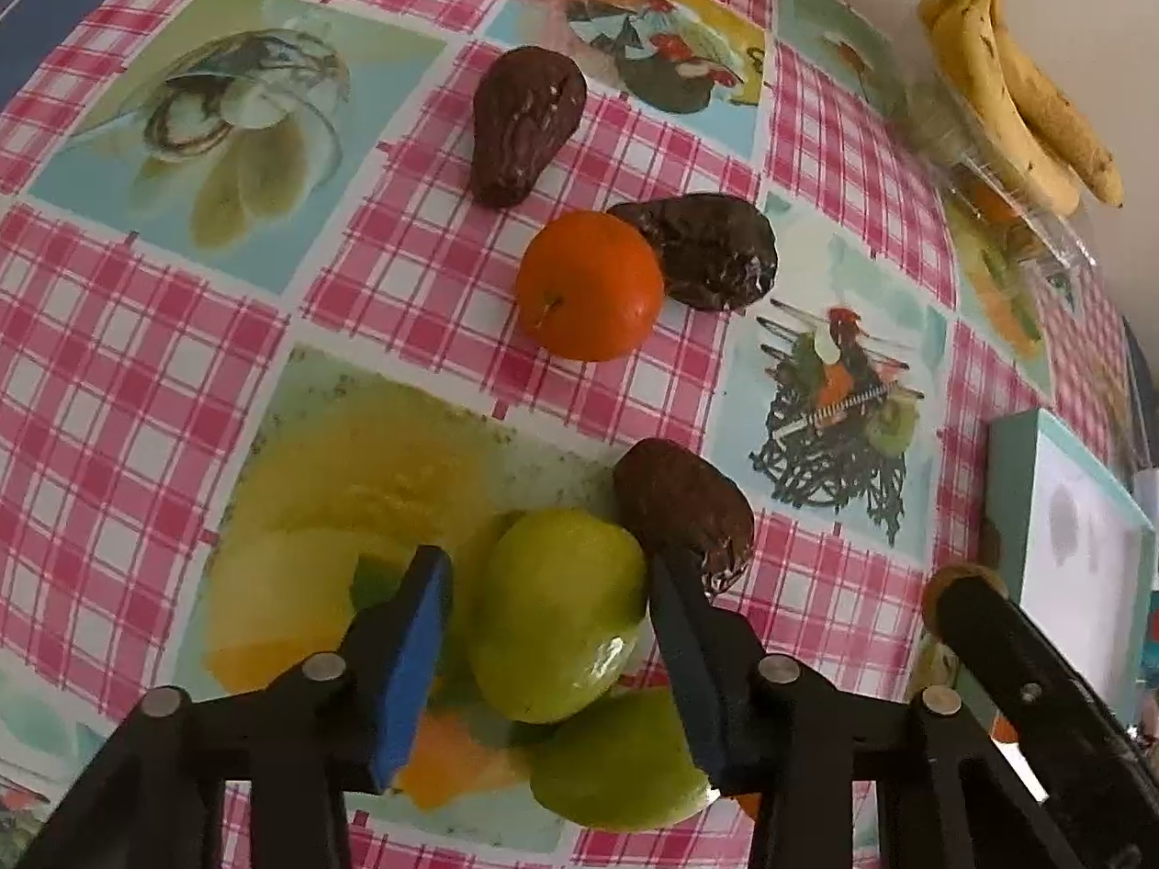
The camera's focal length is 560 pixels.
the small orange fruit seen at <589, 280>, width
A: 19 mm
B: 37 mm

B

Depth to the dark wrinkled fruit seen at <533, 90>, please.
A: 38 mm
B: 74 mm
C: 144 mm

C

